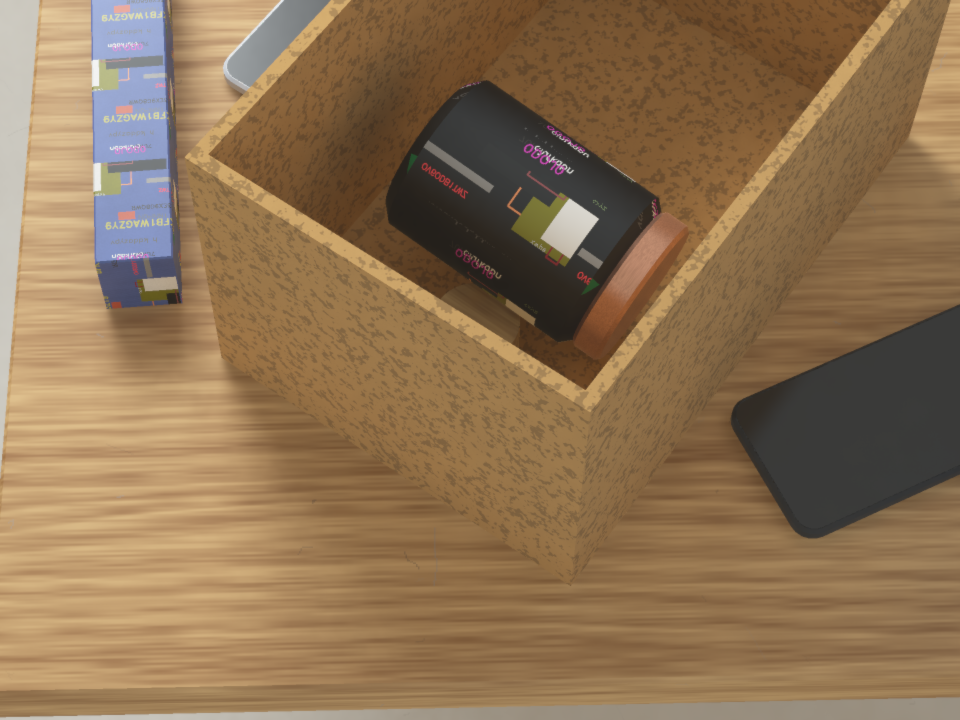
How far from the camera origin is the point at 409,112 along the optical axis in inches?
43.49

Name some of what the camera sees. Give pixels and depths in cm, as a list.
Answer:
- jar [534, 218]: 100.4 cm

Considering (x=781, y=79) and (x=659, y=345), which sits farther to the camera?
(x=781, y=79)

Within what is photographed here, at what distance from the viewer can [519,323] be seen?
1.056 meters

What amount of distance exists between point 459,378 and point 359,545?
139 mm

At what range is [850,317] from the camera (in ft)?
3.613

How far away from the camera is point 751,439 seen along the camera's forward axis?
1060 mm

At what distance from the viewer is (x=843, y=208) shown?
1106mm

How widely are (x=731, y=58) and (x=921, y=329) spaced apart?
0.180m

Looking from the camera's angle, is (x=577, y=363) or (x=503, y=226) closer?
(x=503, y=226)

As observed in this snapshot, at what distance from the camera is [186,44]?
3.854 ft

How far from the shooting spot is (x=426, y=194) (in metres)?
1.016

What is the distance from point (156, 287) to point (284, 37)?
0.162 meters

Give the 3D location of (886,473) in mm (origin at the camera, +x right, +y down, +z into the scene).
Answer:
(186, 52, 1053)

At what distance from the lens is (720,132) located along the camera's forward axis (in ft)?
3.767

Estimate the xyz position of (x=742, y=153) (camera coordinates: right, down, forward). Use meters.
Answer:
(0.130, -0.103, 1.142)

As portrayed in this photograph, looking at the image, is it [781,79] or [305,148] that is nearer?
[305,148]

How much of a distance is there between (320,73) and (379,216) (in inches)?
5.63
